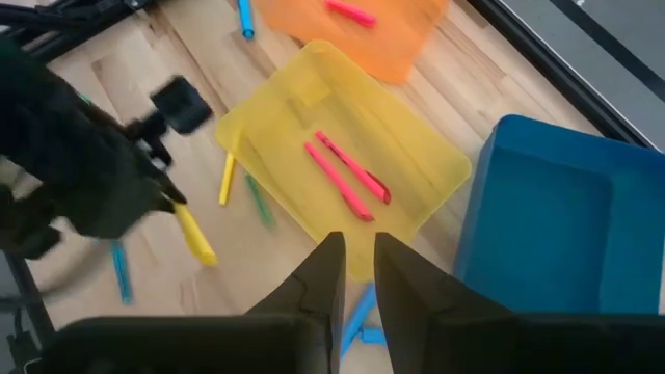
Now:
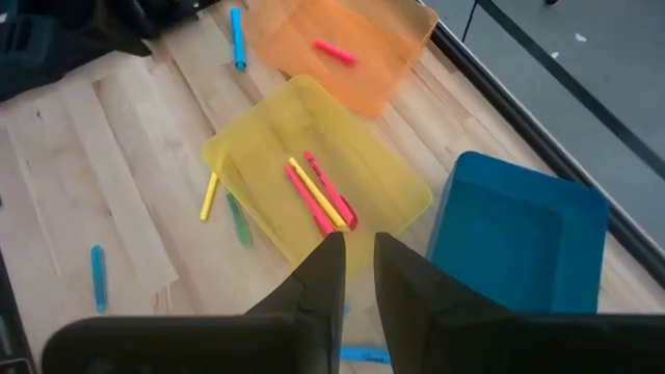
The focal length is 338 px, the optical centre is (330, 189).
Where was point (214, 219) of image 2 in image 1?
[234, 203]
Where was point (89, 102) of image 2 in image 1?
[91, 85]
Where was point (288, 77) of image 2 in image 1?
[301, 44]
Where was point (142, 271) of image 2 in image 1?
[165, 261]
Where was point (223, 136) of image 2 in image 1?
[237, 114]
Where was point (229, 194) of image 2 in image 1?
[247, 175]
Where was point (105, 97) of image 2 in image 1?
[107, 78]
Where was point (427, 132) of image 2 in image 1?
[458, 96]
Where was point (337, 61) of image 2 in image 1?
[353, 22]
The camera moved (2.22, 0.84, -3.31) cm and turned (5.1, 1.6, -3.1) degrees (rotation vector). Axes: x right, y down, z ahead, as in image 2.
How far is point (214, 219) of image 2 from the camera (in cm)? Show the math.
Same point in image 1: (234, 203)
Lens distortion: small
Corrected for the turn = (234, 203) rotated by (-5.1, -1.6, 3.1) degrees = (222, 228)
Disparity in y = 228 - 219 = 9 px, too small to triangulate
Depth by eye: about 47.4 cm
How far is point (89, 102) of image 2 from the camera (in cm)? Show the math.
Same point in image 1: (91, 85)
Lens distortion: small
Corrected for the turn = (91, 85) rotated by (-5.1, -1.6, 3.1) degrees = (88, 103)
Disparity in x = 88 - 89 = -1 px, too small to triangulate
Depth by eye: about 54.4 cm
